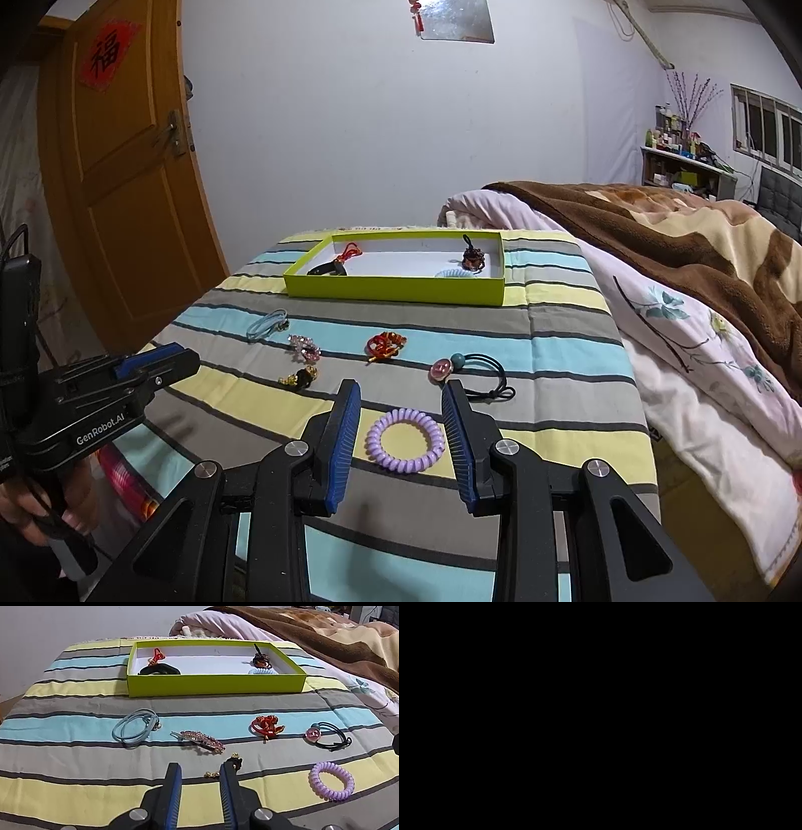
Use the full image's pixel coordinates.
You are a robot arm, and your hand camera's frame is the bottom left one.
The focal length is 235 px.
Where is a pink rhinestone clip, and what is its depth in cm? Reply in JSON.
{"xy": [203, 741], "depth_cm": 25.4}
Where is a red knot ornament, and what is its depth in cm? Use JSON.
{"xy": [267, 727], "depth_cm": 27.2}
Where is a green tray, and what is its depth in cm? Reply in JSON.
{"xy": [216, 684], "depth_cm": 32.9}
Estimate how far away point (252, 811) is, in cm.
8.0
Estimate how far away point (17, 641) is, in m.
0.933
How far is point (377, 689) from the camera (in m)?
0.501
